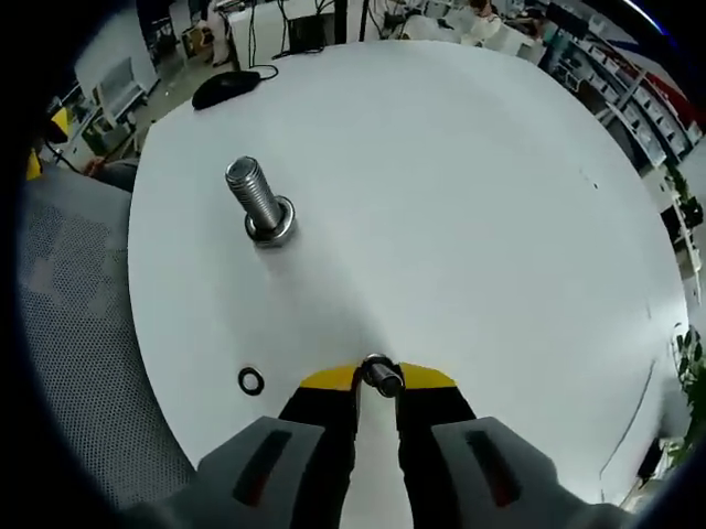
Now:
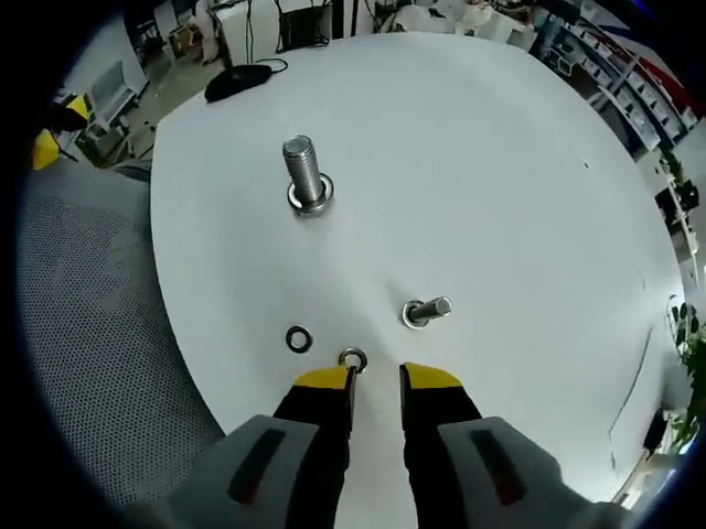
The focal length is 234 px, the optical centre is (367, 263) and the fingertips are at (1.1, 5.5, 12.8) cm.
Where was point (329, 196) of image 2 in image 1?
[290, 222]
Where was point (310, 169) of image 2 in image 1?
[261, 194]
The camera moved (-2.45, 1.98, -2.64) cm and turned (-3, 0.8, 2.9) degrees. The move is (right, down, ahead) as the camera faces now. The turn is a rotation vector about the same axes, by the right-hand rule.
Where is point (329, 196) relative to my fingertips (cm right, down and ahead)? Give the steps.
In image 1: (290, 222)
Lens distortion: small
Corrected for the turn = (290, 222) rotated by (3, -0.8, -2.9) degrees = (283, 213)
Parallax in x = 283 - 329 = -46 px
Pixels from centre = 283 - 367 = -84 px
Depth = (focal length × move right - pixels from centre × move ahead) / parallax = (234 × (-2.45) - (-84) × (-2.64)) / (-46) = (-573.3 - 221.76) / (-46) = -795.06 / (-46) = 17.3 cm
Right of the camera ≈ -3.0 cm
Down from the camera ≈ -5.2 cm
From the fingertips = (right, down, depth) - fingertips = (-3.0, -5.2, 17.3) - (1.1, 5.5, 12.8) = (-4.1, -10.7, 4.5) cm
Between the fingers? no
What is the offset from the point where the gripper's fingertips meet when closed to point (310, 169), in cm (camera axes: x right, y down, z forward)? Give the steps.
In image 1: (261, 194)
Lens distortion: too large to triangulate
Depth by eye ≈ 13.5 cm
Right of the camera ≈ -3.6 cm
Down from the camera ≈ -5.9 cm
From the fingertips = (right, down, depth) - fingertips = (-3.6, -5.9, 13.5) - (1.1, 5.5, 12.8) = (-4.7, -11.4, 0.7) cm
Between the fingers? no
